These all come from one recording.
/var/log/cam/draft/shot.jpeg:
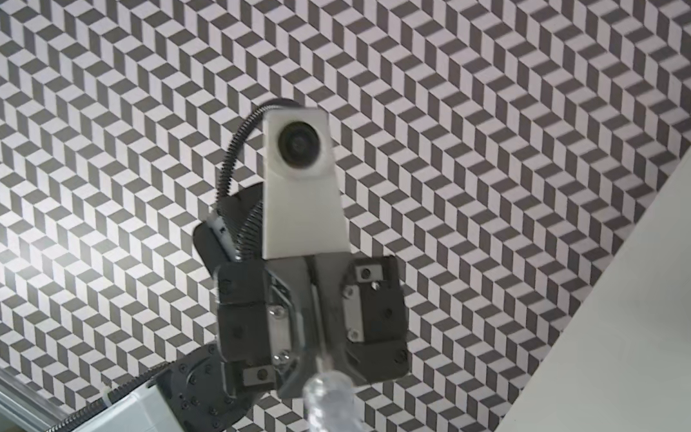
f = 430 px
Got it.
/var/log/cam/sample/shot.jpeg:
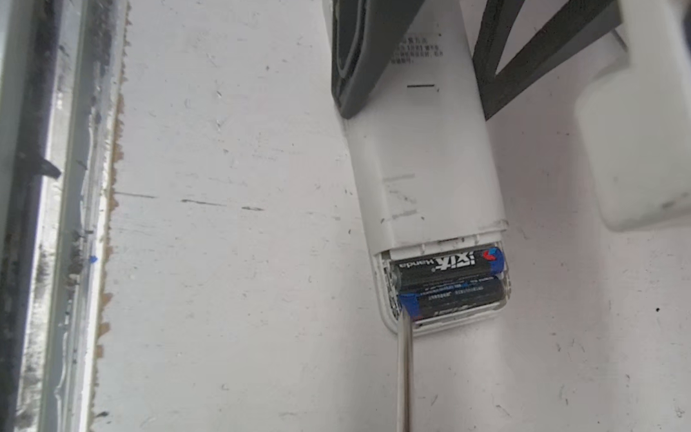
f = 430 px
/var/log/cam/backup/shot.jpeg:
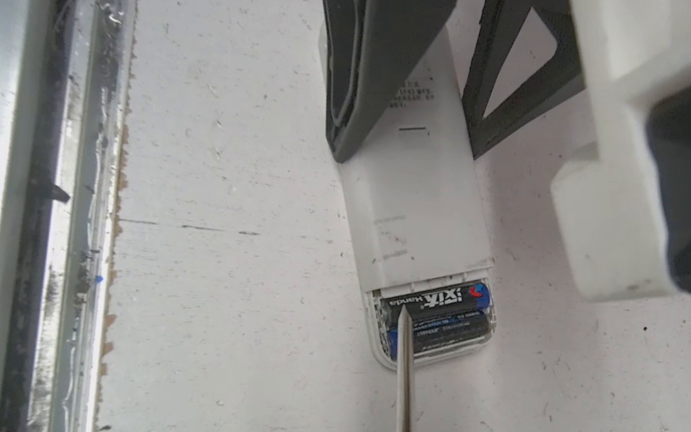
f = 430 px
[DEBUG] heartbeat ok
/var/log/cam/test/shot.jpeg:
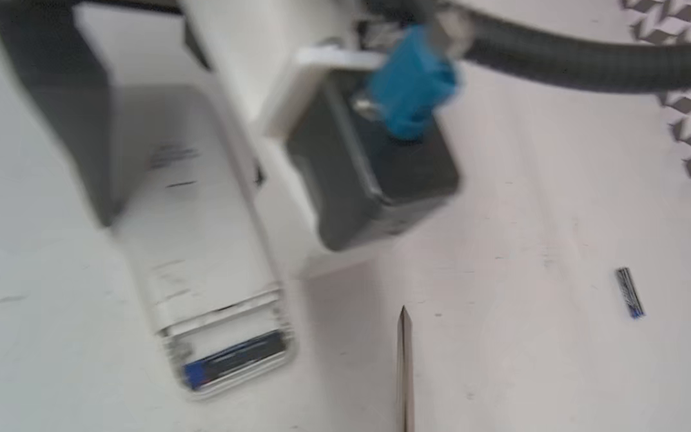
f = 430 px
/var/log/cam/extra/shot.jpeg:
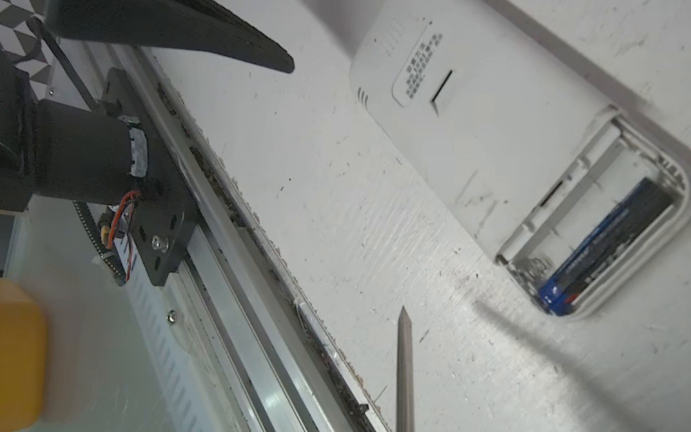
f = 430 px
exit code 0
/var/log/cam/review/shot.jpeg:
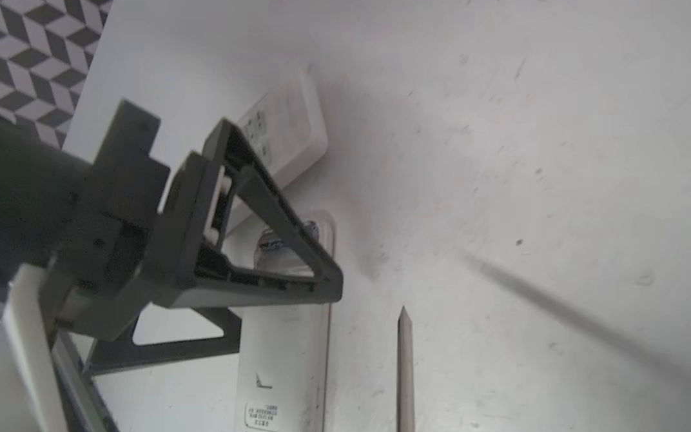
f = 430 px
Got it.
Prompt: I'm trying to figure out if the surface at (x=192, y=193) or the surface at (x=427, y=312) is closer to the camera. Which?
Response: The surface at (x=192, y=193).

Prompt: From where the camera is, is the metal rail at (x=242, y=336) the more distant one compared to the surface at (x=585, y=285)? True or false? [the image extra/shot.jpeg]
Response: True.

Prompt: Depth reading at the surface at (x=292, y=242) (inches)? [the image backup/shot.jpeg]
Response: Roughly 7 inches.

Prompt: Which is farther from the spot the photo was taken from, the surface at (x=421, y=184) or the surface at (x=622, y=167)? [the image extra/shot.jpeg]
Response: The surface at (x=421, y=184).

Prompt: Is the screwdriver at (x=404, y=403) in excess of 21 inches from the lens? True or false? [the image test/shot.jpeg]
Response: False.

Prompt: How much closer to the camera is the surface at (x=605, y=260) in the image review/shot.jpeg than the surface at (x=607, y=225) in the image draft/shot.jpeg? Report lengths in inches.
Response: 17 inches.

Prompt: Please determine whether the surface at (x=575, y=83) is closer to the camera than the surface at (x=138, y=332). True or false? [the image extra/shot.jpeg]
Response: True.

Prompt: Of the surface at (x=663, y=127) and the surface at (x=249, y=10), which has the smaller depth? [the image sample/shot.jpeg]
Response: The surface at (x=663, y=127).

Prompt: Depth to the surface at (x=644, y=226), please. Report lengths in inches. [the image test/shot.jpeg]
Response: Roughly 17 inches.

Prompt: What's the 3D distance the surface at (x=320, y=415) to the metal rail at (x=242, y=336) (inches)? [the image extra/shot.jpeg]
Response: Roughly 3 inches.

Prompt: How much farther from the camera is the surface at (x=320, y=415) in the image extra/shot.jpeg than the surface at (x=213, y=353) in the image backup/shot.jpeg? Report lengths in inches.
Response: 2 inches.

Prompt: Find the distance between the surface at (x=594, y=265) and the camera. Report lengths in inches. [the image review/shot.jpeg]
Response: Roughly 6 inches.

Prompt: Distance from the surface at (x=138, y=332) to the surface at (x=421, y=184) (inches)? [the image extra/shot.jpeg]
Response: Roughly 11 inches.

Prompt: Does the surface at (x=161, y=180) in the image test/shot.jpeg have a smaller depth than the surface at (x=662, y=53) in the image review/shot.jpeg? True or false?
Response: False.

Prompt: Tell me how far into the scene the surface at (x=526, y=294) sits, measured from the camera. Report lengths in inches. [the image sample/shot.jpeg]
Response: Roughly 7 inches.

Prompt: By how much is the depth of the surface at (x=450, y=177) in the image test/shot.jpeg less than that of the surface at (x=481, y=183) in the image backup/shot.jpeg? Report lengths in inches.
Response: 3 inches.

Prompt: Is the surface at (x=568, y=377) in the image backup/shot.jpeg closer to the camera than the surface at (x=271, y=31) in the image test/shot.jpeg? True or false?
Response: False.

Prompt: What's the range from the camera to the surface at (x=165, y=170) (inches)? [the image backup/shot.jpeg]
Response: Roughly 6 inches.

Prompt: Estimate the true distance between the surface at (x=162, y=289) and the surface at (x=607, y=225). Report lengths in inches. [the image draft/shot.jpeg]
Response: Roughly 26 inches.

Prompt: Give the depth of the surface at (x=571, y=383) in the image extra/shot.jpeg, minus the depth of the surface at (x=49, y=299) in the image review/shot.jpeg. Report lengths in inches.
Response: -1 inch.

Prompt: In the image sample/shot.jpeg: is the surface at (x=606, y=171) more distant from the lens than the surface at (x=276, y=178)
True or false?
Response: False.

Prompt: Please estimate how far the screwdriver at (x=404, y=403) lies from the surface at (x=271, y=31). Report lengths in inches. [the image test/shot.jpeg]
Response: Roughly 7 inches.

